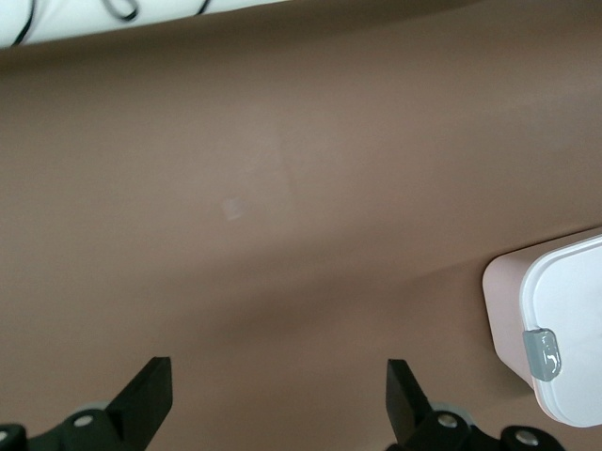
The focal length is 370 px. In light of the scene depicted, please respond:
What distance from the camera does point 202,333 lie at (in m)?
0.558

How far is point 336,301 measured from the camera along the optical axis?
57.6 centimetres

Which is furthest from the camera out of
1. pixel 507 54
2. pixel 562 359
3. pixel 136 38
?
pixel 507 54

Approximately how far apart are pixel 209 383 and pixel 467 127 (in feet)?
1.877

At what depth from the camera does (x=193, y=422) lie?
0.570m

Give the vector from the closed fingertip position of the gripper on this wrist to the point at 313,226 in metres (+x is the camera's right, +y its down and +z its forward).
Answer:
(0.025, -0.066, 0.396)

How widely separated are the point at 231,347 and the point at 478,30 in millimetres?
622

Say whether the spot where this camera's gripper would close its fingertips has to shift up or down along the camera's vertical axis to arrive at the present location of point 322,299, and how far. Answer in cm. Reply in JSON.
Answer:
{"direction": "down", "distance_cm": 4.7}

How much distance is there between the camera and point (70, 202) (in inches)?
20.46

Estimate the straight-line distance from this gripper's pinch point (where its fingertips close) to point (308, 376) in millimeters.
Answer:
453

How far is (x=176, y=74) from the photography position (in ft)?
1.701

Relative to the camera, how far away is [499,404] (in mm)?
624

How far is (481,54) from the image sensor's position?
56.4 centimetres

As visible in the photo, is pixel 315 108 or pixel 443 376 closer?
pixel 315 108

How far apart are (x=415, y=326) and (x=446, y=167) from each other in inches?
10.26

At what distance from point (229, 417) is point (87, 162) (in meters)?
0.443

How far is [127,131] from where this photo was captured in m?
0.519

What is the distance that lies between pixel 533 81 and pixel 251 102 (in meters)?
0.449

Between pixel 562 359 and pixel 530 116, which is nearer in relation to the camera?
pixel 562 359

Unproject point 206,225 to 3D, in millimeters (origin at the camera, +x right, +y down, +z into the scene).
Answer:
(-145, -5, 543)

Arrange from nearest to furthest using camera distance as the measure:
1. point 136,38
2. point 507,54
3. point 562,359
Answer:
point 562,359, point 136,38, point 507,54

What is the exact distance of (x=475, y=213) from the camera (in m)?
0.586

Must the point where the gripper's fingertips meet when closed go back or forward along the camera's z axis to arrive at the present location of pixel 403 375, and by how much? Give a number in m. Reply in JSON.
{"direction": "back", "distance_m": 0.028}

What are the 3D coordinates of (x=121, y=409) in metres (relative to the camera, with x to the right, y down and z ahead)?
(-0.058, 0.057, 0.114)

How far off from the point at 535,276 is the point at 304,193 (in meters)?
0.329

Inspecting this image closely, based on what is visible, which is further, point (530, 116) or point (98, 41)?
point (530, 116)

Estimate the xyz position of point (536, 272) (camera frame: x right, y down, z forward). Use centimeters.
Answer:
(29.4, 5.5, 45.6)
